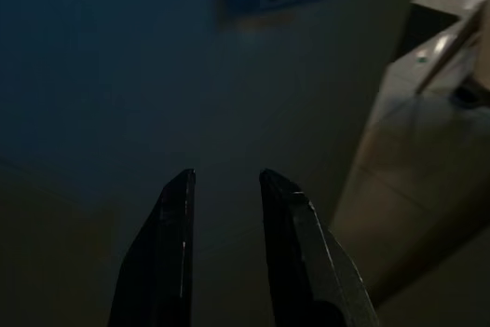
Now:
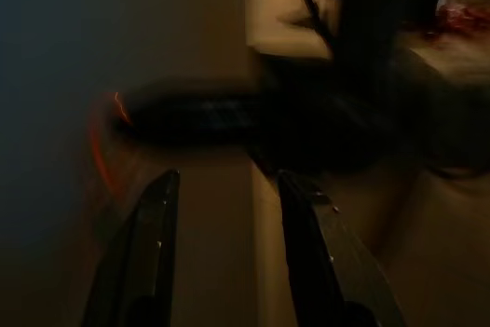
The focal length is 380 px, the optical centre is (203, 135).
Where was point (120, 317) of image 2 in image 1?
on the gripper
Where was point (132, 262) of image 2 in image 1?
on the gripper
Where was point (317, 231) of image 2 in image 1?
on the gripper
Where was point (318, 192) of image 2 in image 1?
on the gripper
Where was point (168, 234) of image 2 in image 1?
on the gripper
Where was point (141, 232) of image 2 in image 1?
on the gripper
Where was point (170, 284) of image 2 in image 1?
on the gripper
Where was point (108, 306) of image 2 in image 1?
on the gripper
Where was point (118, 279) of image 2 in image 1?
on the gripper
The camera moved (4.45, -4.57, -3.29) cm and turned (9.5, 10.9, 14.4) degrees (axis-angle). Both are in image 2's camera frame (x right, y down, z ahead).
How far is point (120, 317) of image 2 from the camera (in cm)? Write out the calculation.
Match in image 1: it moves with the camera, so can't triangulate
Depth by eye ≈ 6.5 cm
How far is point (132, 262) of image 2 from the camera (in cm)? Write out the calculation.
Match in image 1: it moves with the camera, so can't triangulate
Depth by eye ≈ 7.4 cm
